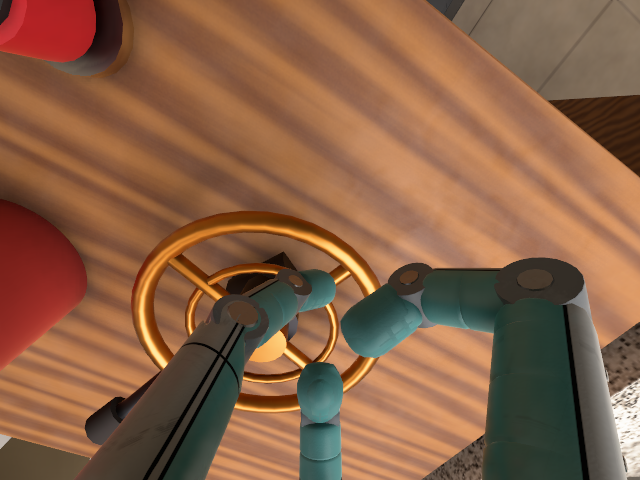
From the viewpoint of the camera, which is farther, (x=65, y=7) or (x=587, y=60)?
(x=587, y=60)

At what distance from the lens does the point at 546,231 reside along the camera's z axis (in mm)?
260

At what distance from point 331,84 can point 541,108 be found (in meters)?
0.169

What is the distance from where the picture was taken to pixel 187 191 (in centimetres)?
24.2

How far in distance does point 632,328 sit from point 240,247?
0.487 m

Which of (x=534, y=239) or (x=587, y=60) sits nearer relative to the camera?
(x=534, y=239)

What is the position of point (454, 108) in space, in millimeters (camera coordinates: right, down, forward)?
(107, -105, 214)

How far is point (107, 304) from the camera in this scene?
0.965ft

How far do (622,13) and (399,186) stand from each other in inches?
49.30

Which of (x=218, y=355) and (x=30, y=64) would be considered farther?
(x=30, y=64)

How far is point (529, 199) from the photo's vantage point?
0.246 meters

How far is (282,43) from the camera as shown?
0.196m

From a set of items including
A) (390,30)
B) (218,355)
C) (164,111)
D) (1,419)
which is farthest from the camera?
(1,419)

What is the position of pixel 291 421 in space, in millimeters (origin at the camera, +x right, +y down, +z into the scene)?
(-41, 259, 383)

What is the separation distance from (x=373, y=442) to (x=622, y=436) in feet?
1.084

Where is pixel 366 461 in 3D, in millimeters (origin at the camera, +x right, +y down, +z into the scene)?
(74, 352, 427)

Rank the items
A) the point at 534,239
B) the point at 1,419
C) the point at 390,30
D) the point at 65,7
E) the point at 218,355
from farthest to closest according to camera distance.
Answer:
the point at 1,419
the point at 534,239
the point at 390,30
the point at 65,7
the point at 218,355

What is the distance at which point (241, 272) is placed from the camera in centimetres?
20.4

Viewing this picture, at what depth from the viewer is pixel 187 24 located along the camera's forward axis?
191 mm

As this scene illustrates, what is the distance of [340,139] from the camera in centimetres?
22.4

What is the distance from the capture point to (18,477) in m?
1.420

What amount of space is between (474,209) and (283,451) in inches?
17.27

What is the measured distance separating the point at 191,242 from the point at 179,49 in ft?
0.466
